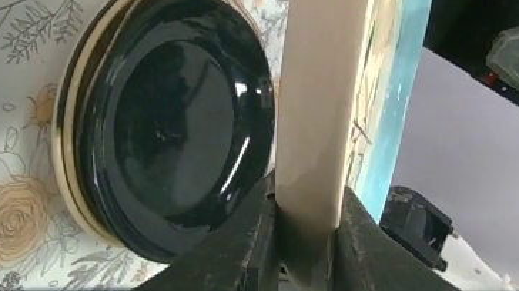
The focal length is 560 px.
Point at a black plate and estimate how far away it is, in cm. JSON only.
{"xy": [177, 114], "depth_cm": 31.9}
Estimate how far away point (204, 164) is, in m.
0.344
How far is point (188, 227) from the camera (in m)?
0.321
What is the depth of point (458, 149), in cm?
75.9
